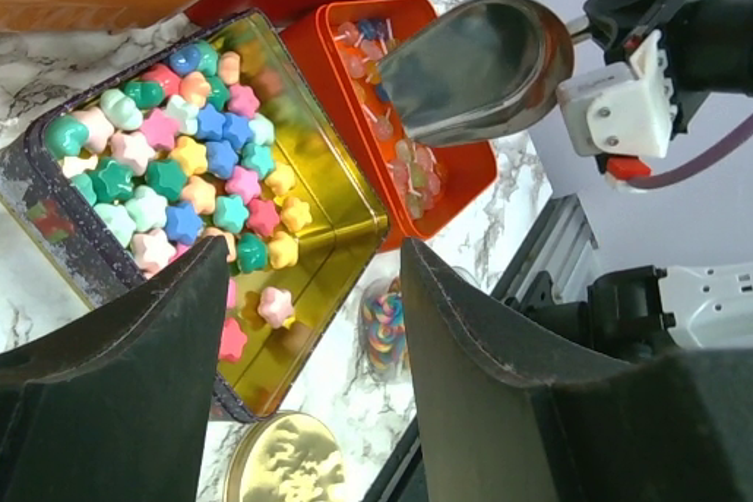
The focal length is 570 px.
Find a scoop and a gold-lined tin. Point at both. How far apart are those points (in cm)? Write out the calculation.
Scoop: at (475, 76), depth: about 47.4 cm
Gold-lined tin: at (287, 463), depth: about 32.2 cm
Difference in the image plane: about 28.3 cm
Depth difference = 47.4 - 32.2 = 15.2 cm
Distance = sqrt(difference in the image plane^2 + depth difference^2) = sqrt(28.3^2 + 15.2^2) = 32.1 cm
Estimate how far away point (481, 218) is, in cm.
61.6
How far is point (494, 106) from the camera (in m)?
0.480
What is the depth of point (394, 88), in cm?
48.0
